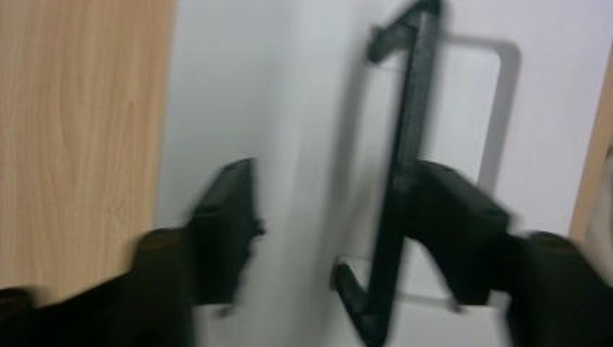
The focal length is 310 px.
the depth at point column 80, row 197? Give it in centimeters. approximately 29.6cm
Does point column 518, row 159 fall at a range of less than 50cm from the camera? yes
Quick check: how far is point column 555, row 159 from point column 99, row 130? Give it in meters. approximately 0.398m
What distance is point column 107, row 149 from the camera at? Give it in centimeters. approximately 29.0cm
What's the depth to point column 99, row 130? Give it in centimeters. approximately 28.9cm
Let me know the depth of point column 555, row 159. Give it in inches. approximately 10.0in
